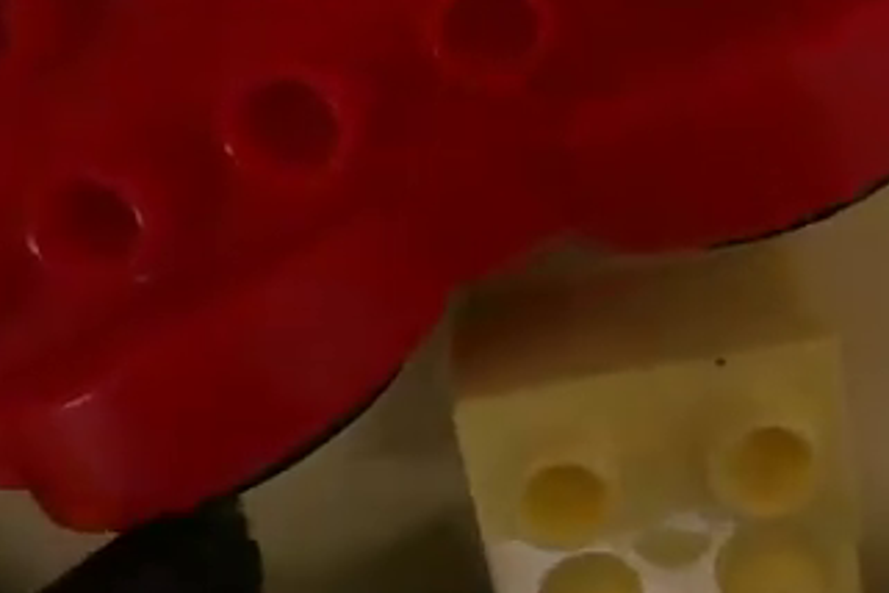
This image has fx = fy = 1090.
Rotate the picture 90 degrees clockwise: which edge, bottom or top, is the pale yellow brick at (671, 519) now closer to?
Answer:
bottom
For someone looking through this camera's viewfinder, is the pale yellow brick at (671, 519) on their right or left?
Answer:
right
